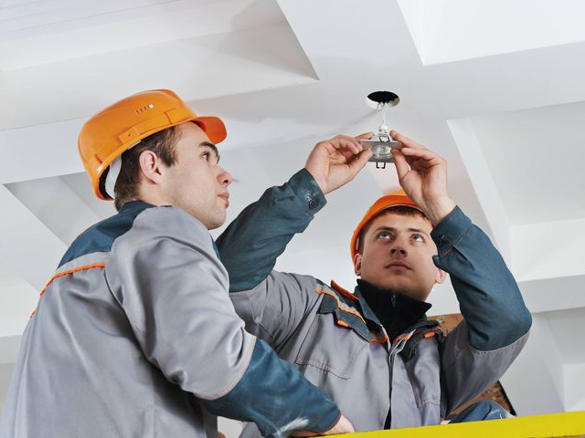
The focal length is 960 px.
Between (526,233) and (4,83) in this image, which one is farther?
(526,233)

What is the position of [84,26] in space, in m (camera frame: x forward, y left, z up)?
(3.44, 0.75, 0.69)

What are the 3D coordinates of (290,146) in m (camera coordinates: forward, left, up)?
(4.04, 0.01, 0.31)

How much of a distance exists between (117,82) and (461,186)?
1.42 m

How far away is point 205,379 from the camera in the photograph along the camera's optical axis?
186 centimetres

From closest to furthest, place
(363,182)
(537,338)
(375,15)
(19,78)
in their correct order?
(375,15)
(19,78)
(363,182)
(537,338)

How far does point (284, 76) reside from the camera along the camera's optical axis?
3271 millimetres

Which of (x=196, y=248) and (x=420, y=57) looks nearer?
(x=196, y=248)

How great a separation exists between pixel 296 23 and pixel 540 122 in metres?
1.38

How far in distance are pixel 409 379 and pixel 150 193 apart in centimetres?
87

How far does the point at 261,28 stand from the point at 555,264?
190cm

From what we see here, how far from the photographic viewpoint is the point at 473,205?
3.98 metres

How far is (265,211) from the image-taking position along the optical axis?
2593 mm

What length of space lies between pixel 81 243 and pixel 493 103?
5.88 ft

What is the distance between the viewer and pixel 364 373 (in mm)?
2538

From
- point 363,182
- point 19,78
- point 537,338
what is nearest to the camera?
point 19,78

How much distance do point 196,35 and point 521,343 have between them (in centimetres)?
160

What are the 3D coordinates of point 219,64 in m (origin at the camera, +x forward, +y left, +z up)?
(3.35, 0.25, 0.54)

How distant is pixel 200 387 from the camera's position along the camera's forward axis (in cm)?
187

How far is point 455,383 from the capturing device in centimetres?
270

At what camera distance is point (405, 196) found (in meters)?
3.28

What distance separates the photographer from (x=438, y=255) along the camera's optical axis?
2.62 meters
